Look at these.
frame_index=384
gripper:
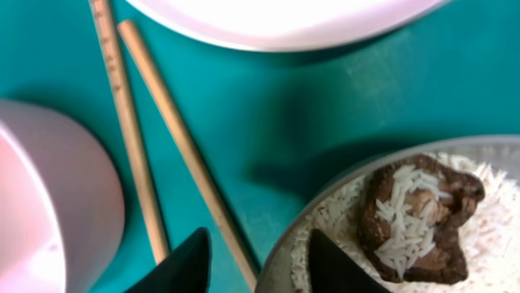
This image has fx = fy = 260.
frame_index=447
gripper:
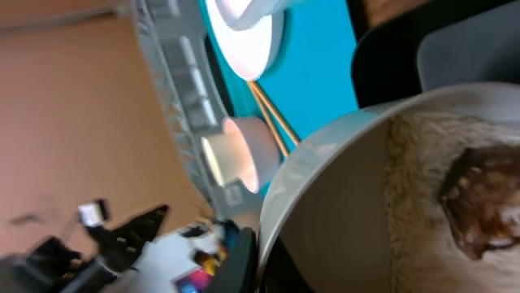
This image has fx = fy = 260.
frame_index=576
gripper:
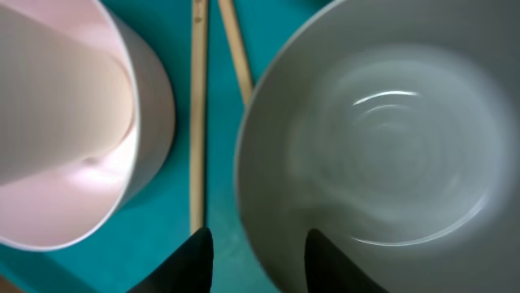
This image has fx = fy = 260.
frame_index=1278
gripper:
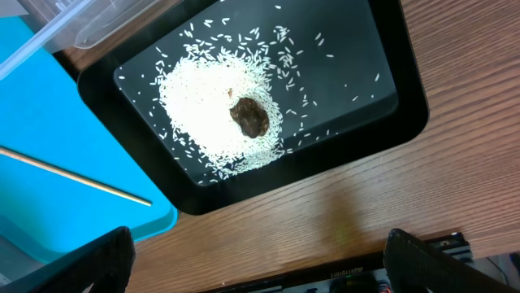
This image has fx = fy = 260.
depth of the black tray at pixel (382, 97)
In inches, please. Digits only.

9.8

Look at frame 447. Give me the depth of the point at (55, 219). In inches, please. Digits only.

36.2

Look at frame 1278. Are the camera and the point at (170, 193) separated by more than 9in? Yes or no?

Yes.

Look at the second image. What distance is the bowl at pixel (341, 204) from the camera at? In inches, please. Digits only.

5.1

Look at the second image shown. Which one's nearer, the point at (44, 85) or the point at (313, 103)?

point at (313, 103)

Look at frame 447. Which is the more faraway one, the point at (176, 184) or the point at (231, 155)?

point at (176, 184)

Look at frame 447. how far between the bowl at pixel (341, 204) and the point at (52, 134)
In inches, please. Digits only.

41.9

